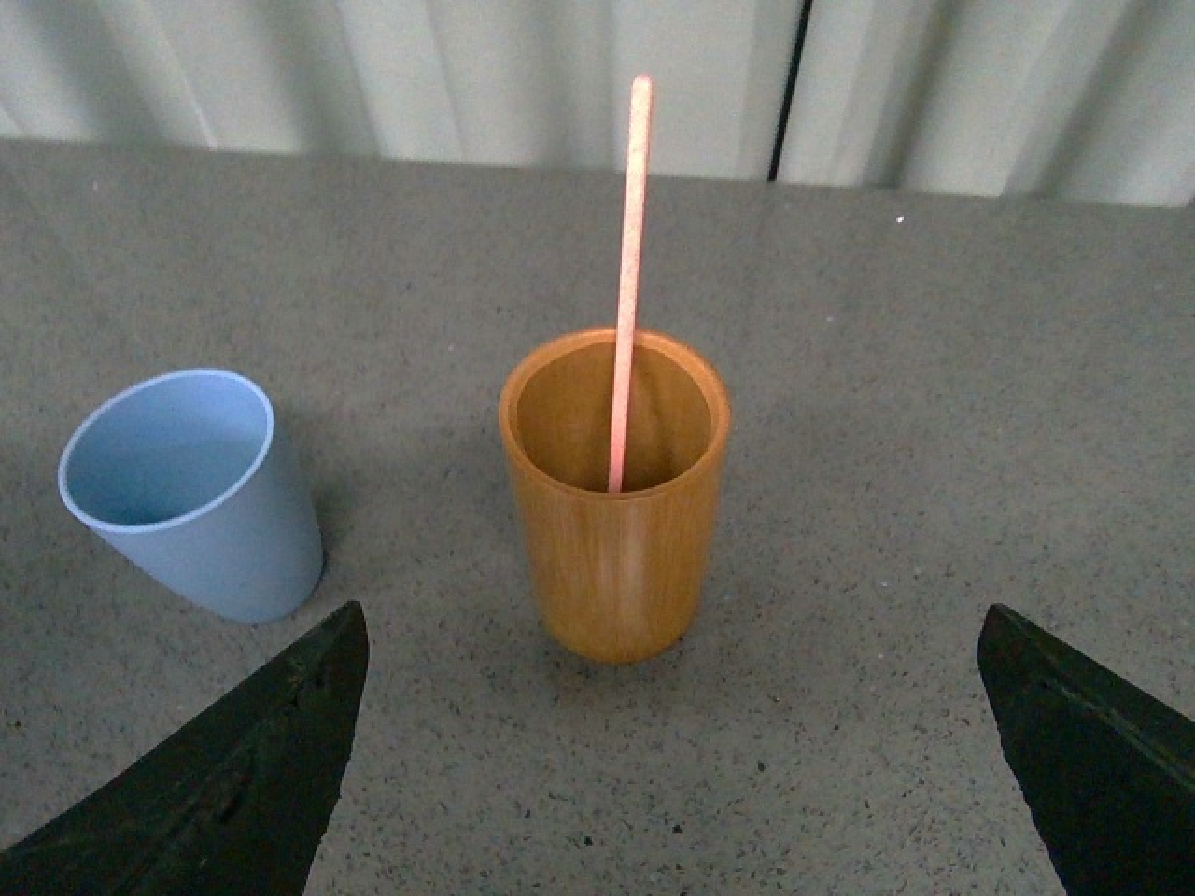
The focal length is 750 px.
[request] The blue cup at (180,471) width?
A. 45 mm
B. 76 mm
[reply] B. 76 mm
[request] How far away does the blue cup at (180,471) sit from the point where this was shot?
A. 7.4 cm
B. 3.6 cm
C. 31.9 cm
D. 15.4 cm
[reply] C. 31.9 cm
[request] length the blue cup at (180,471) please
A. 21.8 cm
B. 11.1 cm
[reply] B. 11.1 cm
